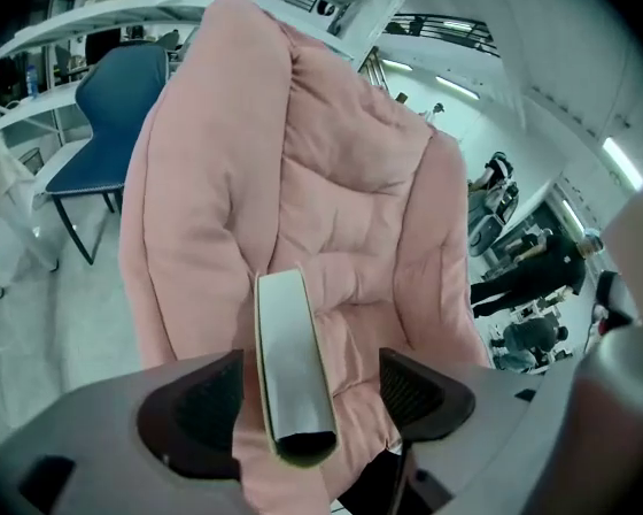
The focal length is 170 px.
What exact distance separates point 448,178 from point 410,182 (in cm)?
10.8

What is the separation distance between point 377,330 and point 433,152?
475 millimetres

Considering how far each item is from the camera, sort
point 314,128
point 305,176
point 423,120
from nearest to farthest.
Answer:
point 314,128 < point 305,176 < point 423,120

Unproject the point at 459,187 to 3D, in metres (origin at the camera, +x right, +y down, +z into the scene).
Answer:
(0.359, -0.183, 0.368)

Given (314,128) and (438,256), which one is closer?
(314,128)

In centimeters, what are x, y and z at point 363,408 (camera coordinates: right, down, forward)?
(9.8, 33.8, 30.6)

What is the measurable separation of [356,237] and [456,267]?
0.279m

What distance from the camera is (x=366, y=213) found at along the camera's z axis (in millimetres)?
364

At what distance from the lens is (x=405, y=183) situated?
370mm

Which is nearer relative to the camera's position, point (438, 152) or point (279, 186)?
point (279, 186)

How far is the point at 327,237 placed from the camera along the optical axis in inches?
12.82

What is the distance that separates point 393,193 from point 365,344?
35.8 centimetres

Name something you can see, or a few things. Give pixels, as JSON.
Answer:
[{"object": "book", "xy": [291, 361]}]

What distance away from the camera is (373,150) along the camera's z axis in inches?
10.75

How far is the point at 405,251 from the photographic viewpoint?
43.3 centimetres

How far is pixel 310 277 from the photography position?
0.322 meters

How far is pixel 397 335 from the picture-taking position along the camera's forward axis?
16.27 inches

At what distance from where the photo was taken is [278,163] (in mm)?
212
